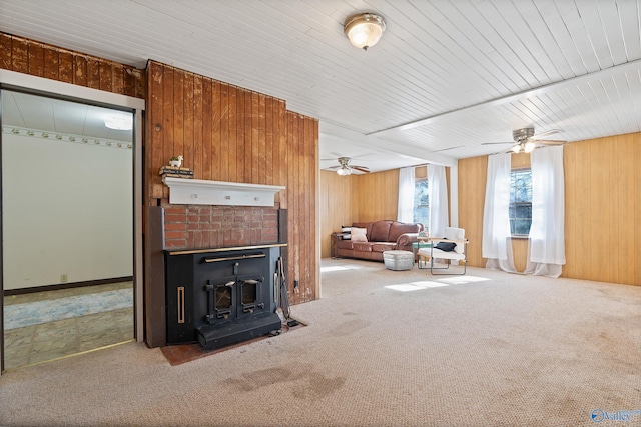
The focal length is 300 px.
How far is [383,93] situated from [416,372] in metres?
2.78

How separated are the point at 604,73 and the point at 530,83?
1.89ft

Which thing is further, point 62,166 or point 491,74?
point 62,166

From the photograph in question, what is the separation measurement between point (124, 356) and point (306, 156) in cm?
282

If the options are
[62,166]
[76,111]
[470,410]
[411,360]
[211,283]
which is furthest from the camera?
[62,166]

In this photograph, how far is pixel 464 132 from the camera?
4934 millimetres

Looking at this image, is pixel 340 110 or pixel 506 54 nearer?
pixel 506 54

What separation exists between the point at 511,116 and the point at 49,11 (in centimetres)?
486

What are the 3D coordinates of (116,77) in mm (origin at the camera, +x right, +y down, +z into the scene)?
(-1798, -1201, 2676)

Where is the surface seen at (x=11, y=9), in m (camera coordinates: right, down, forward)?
(-2.02, -1.33, 1.98)

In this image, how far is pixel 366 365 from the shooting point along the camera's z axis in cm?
226

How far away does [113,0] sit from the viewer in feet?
6.27

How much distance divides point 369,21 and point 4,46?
105 inches

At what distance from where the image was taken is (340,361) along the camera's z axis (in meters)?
2.32

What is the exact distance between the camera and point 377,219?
8.98 meters

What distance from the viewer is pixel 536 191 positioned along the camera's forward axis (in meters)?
5.85

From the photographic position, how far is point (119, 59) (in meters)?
2.62

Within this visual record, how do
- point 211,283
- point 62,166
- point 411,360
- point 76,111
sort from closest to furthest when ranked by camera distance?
point 411,360 → point 211,283 → point 76,111 → point 62,166

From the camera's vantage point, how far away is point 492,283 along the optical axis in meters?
5.07

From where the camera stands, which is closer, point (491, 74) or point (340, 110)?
point (491, 74)

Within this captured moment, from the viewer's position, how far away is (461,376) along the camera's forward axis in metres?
2.10

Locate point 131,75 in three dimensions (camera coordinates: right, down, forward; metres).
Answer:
(-1.71, -1.25, 2.75)

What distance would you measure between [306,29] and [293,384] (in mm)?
2496
